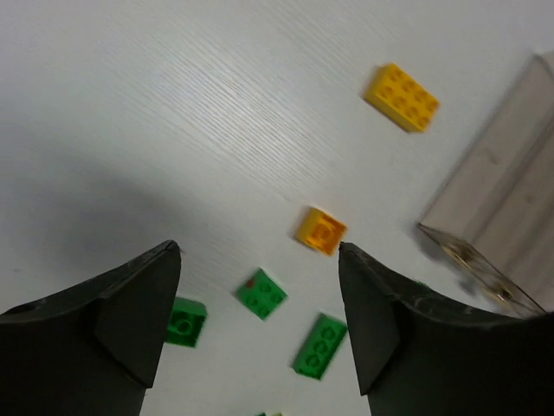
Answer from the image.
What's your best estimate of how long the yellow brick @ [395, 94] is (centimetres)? 6 cm
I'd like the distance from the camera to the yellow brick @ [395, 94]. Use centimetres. 29 cm
